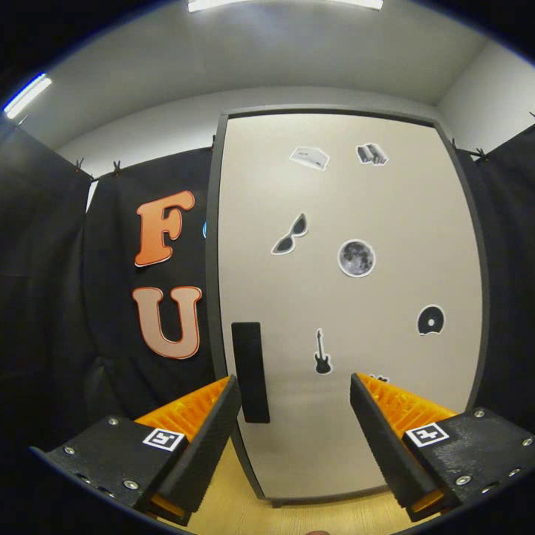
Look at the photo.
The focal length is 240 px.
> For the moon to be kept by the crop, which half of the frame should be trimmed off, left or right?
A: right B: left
B
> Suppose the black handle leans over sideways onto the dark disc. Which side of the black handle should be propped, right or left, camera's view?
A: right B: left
A
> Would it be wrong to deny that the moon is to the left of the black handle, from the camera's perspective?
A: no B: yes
A
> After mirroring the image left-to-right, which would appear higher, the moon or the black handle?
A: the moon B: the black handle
A
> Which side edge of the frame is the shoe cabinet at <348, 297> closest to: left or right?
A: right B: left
A
